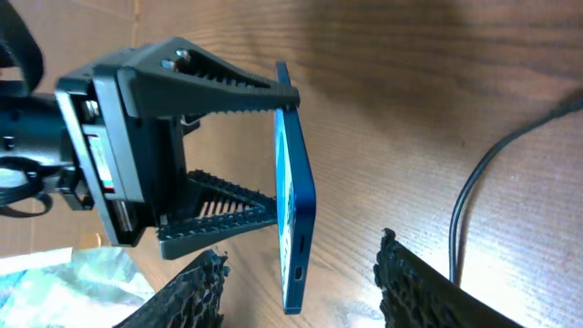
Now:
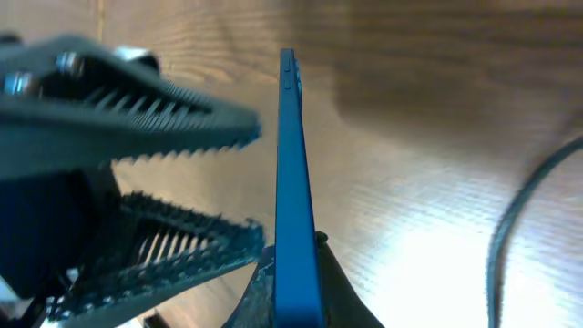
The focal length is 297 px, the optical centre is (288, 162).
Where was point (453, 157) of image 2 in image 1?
[430, 147]
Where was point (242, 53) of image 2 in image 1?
[265, 58]
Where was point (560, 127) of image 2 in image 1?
[506, 124]
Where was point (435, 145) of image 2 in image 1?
[418, 137]
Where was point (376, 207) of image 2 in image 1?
[371, 187]
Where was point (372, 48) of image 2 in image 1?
[372, 59]
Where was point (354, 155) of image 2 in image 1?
[355, 145]
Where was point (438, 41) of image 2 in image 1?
[423, 56]
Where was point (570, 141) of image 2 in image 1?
[512, 135]
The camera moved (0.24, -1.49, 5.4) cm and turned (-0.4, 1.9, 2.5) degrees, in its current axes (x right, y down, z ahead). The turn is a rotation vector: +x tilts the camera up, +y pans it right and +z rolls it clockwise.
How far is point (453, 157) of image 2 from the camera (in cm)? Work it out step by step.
Same point in image 1: (430, 147)
Lens distortion: small
Without the rotation = (430, 147) rotated by (0.4, -1.9, -2.5) degrees = (417, 139)
Disparity in x = 417 - 453 = -36 px
Pixels from centre = 417 - 288 = 129 px
Depth = (focal length * move right - pixels from centre * move ahead) / disparity = (297 * 0.24 - 129 * 5.4) / (-36) = (71.28 - 696.6) / (-36) = -625.32 / (-36) = 17.4 cm
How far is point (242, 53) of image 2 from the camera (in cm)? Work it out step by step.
Same point in image 1: (265, 58)
Lens distortion: small
Without the rotation = (265, 58) rotated by (0.4, -1.9, -2.5) degrees = (250, 57)
Disparity in x = 250 - 242 = 8 px, too small to triangulate
Depth by eye ~ 31.7 cm
